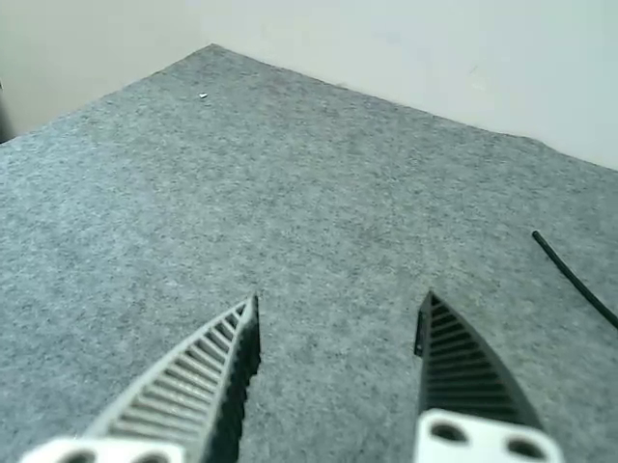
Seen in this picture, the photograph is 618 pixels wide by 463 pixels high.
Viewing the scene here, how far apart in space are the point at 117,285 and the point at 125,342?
42mm

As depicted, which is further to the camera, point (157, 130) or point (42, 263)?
point (157, 130)

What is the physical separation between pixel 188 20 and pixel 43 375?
45.9 cm

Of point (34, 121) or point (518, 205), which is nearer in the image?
point (518, 205)

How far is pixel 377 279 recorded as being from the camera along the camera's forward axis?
275 millimetres

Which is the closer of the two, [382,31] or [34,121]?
[382,31]

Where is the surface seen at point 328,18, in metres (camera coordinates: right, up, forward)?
(0.022, 0.216, 0.441)

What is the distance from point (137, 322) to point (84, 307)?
0.034m

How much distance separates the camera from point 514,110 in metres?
0.396

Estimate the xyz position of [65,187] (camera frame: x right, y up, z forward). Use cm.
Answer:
(-18.2, 3.4, 32.8)

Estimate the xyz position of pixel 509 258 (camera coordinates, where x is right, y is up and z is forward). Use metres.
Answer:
(0.136, -0.017, 0.294)

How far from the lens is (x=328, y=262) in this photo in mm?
284

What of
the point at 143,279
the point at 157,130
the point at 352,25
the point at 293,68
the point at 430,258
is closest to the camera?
the point at 143,279

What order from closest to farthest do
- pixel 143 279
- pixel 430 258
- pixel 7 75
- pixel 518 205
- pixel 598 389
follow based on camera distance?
pixel 598 389 → pixel 143 279 → pixel 430 258 → pixel 518 205 → pixel 7 75

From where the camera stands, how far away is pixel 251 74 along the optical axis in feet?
1.577

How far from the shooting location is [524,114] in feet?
1.289

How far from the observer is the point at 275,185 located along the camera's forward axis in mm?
341

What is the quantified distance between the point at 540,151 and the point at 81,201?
38.4 centimetres

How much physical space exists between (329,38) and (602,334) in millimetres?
360

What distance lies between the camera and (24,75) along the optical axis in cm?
80.9

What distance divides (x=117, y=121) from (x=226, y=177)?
13.5 centimetres

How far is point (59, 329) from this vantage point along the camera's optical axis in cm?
24.0

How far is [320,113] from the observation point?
1.402 feet
